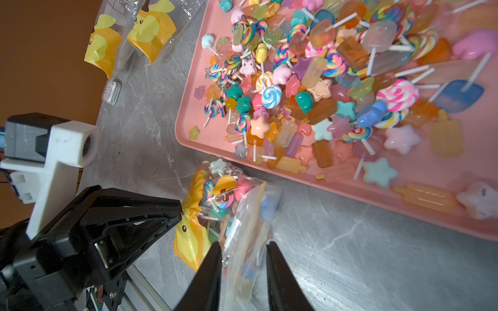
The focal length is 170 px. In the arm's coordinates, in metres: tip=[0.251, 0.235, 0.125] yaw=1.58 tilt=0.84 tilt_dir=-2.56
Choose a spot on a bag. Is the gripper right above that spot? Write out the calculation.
Bag: pixel (218, 193)
Spot straight below the gripper: (299, 222)
Offset right in the image ≈ -0.073 m
Offset up in the image ≈ 0.028 m
Image right, in the arm's axes = (cos(yaw), sin(yaw)) = (cos(1.58), sin(1.58)) = (-0.009, 1.000)
Image up, in the arm's axes = (-sin(yaw), cos(yaw)) = (-1.000, -0.009)
Move = offset right · image right + offset up · image up = -0.073 · (-0.009, 1.000) + 0.028 · (-1.000, -0.009) = (-0.027, -0.073) m
Target = tip + move = (0.251, 0.235) + (-0.027, -0.073) = (0.224, 0.162) m
Length of the move = √((-0.027)² + (-0.073)²) = 0.078 m
Lined up (within 0.02 m)? 0.078 ≥ 0.02, so no
